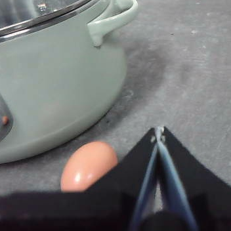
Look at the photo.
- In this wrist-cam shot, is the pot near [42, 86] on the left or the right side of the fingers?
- Compared with the jaws, the pot near [42, 86] is off to the left.
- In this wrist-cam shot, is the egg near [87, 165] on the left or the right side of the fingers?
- Compared with the jaws, the egg near [87, 165] is off to the left.
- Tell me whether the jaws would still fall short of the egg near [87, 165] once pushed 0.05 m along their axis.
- yes
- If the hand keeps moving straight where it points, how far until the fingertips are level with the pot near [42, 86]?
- The gripper's remaining advance to be level with the pot near [42, 86] is 121 mm.
